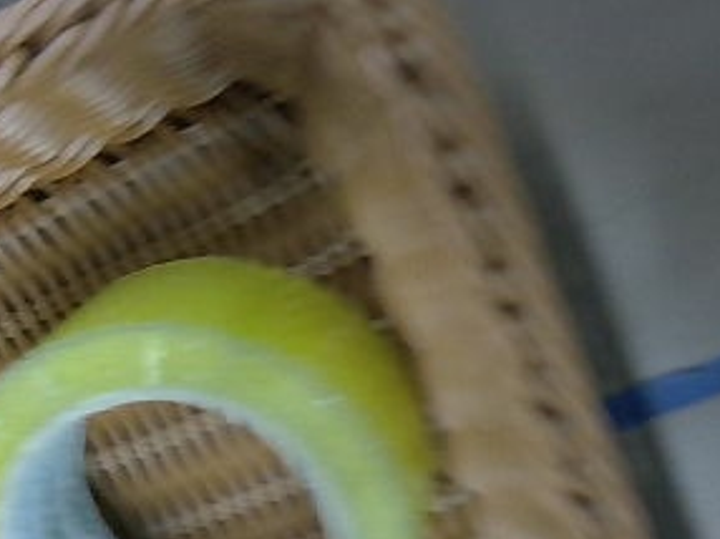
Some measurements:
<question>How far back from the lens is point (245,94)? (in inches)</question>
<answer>10.6 in</answer>
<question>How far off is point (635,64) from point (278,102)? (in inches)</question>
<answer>3.3 in</answer>
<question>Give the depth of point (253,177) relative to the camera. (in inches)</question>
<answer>10.8 in</answer>
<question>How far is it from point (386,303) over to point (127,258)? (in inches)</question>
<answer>2.5 in</answer>
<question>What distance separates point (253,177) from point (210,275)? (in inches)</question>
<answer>1.1 in</answer>
